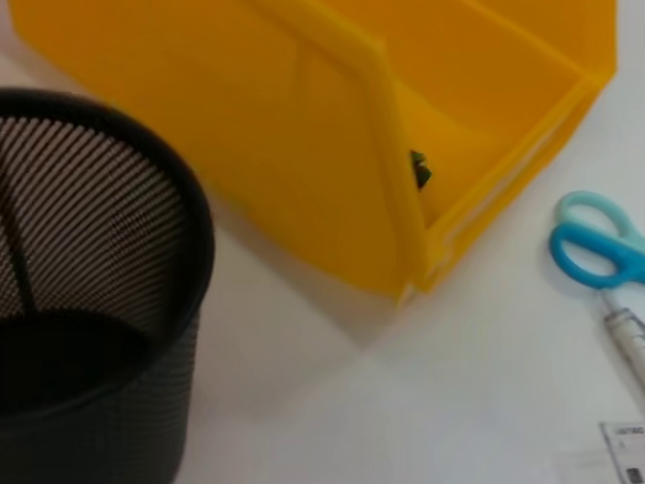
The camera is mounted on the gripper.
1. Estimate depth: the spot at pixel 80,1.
10.7 in
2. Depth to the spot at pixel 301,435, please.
9.9 in
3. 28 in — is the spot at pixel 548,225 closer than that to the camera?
yes
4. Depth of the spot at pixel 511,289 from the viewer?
12.0 in
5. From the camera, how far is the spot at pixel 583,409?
10.9 in
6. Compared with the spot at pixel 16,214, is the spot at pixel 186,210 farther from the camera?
no
